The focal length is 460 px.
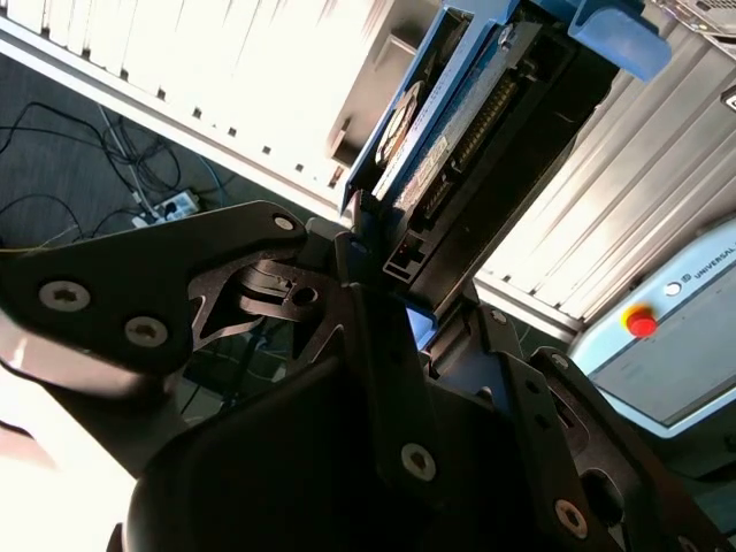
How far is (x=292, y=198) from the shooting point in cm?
51.9

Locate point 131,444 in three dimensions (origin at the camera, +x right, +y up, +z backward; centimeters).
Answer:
(-3.2, -2.4, -6.2)

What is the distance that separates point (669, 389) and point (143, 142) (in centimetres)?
146.2

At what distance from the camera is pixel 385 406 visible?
0.245 feet

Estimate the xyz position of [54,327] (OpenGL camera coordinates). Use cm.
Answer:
(-4.3, -0.7, -6.2)

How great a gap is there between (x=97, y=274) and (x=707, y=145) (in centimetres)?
56.4

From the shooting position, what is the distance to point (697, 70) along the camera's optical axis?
16.66 inches

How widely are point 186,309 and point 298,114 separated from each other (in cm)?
43.4

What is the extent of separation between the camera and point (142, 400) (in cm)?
6.6

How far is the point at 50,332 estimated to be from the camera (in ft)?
0.201

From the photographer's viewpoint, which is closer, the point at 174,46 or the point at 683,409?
the point at 174,46

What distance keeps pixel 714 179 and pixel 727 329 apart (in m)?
0.187

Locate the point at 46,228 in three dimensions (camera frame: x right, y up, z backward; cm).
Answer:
(-111.5, 15.8, -157.0)

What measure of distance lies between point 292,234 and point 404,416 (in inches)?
2.05

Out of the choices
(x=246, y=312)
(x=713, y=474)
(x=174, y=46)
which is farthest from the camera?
(x=713, y=474)

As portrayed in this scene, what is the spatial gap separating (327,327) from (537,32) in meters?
0.078

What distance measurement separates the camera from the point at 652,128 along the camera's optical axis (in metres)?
0.453

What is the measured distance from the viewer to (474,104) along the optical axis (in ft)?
0.357

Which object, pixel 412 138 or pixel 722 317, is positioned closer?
pixel 412 138

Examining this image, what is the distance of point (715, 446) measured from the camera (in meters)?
1.836

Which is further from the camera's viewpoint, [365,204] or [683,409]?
[683,409]

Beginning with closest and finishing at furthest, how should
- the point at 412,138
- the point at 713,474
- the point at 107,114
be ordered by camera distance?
1. the point at 412,138
2. the point at 107,114
3. the point at 713,474

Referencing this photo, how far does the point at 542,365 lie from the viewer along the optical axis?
4.80 inches
